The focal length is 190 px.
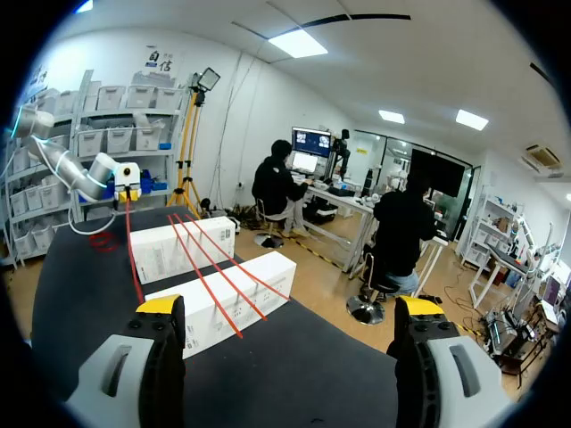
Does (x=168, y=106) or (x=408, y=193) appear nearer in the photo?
(x=408, y=193)

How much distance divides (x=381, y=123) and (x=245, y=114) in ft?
13.343

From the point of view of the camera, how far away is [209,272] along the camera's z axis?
0.438m

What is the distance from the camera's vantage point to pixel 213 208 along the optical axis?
2.643 meters

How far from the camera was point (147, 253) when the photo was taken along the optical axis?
1.033ft

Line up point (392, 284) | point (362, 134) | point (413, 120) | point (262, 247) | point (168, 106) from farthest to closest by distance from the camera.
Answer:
point (362, 134) → point (413, 120) → point (262, 247) → point (168, 106) → point (392, 284)

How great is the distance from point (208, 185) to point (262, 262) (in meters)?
2.568

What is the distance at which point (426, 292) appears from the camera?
170.5 centimetres

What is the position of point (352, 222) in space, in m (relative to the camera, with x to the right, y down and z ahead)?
(1.309, 0.092, 3.805)

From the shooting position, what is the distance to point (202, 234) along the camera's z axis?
418 millimetres

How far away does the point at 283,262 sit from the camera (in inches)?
14.22

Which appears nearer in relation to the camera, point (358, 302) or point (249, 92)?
point (358, 302)

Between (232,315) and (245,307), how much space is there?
29 mm

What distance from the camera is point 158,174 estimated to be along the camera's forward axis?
189.5cm

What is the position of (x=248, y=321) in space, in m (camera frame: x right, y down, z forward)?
(-0.079, 0.194, 0.309)

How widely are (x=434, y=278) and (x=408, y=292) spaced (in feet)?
4.453

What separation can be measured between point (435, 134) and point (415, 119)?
2.779 ft

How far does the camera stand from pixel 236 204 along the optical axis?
10.152 ft

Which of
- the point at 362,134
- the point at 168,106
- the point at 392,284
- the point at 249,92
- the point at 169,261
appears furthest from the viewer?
the point at 362,134

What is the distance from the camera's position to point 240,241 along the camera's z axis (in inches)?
88.04

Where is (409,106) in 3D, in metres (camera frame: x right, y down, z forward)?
(2.351, -2.195, 2.662)

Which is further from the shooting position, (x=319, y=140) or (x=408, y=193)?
(x=319, y=140)

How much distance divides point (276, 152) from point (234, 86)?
1467 mm
